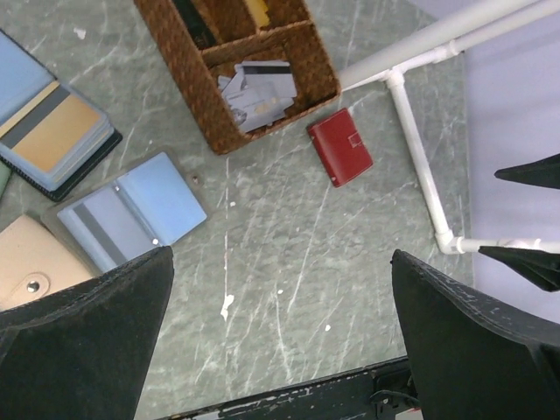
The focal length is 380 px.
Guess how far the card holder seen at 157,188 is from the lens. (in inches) 17.5 in
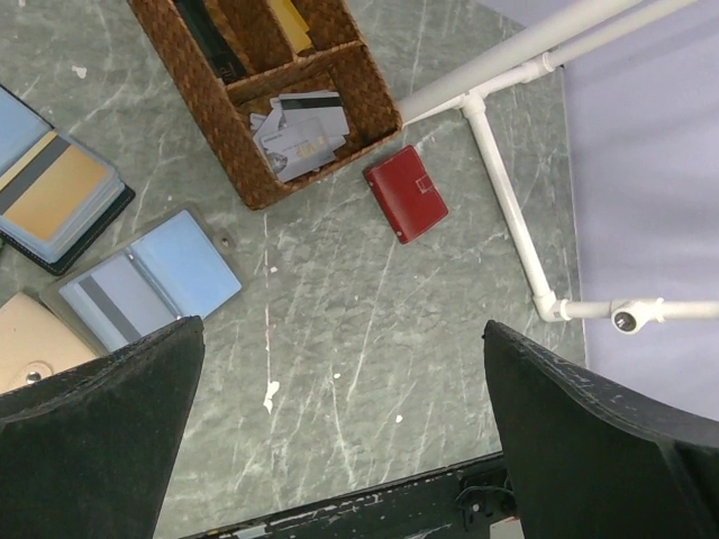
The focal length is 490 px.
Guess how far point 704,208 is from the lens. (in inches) 29.7 in
